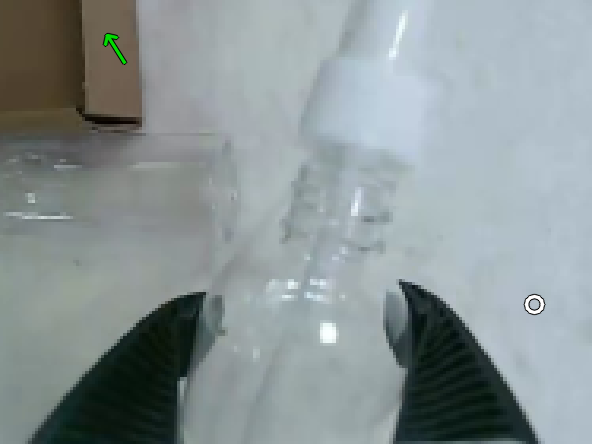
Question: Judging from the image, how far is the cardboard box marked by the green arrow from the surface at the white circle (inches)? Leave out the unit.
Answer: 7.4

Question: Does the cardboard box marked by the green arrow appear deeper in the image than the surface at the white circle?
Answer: Nope

